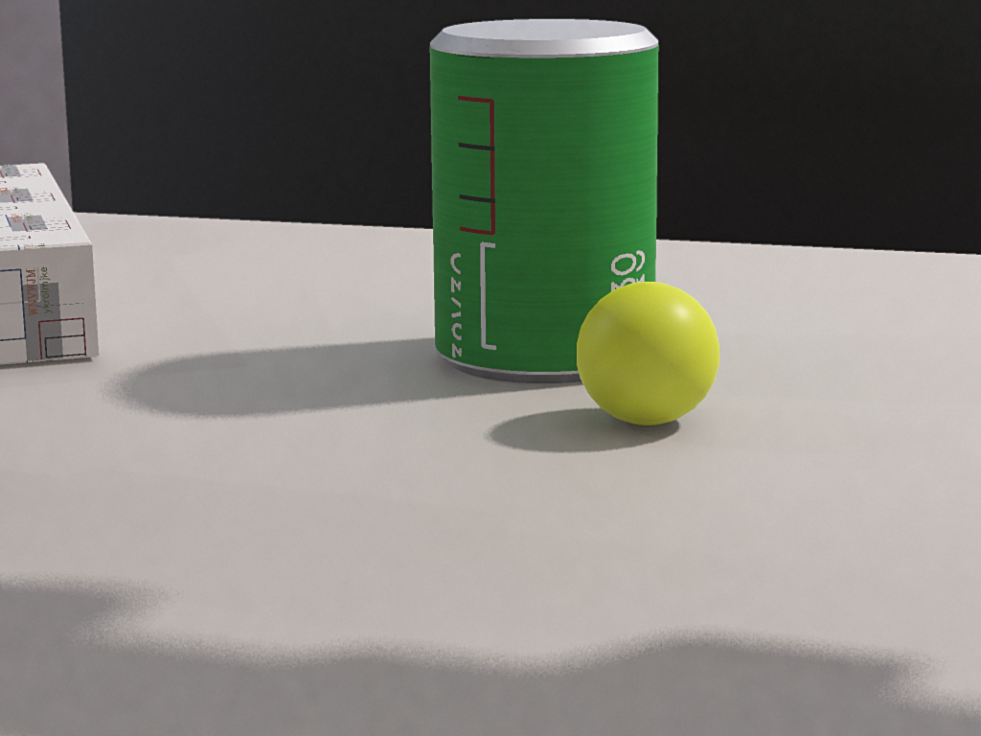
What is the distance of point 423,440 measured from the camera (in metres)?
0.603

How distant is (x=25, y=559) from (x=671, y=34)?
747 millimetres

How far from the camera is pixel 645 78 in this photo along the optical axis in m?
0.649

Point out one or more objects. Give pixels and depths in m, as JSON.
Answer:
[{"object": "can", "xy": [538, 187], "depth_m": 0.641}]

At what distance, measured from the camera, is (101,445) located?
602 millimetres

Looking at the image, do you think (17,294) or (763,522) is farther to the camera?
(17,294)

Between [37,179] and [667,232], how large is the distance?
49.9 cm

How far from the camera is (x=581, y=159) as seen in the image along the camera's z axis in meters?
0.640

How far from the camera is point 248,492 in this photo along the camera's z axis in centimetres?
55.9

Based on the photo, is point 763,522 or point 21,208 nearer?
point 763,522

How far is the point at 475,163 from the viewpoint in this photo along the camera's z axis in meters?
0.646

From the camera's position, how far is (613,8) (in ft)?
3.899

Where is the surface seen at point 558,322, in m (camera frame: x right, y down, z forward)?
(0.022, -0.014, 0.652)

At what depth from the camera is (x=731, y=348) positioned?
27.66 inches

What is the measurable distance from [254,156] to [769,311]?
0.588 metres

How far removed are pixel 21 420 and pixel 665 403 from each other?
0.197 m

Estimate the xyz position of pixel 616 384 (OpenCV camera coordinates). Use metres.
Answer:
(0.037, 0.005, 0.597)

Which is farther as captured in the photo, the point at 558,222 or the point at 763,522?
the point at 558,222
